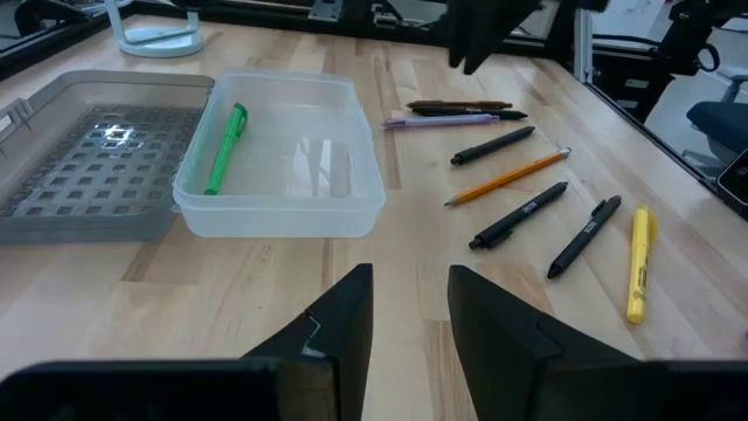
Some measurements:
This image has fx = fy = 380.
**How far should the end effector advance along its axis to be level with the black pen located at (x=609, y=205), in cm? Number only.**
22.7

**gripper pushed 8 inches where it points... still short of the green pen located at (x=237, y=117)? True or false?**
True

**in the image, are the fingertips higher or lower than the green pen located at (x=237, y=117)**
Lower

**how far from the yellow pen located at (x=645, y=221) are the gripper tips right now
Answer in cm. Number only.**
29.5

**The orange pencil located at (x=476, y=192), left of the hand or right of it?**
right

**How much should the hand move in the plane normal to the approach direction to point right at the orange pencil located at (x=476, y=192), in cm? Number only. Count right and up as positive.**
+7.7, -4.2

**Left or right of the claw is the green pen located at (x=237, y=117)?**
left

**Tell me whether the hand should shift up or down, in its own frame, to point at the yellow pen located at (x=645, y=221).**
down

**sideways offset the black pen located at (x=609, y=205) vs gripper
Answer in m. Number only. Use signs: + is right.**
+0.200

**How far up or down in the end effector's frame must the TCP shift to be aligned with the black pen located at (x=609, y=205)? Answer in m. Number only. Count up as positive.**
-0.053

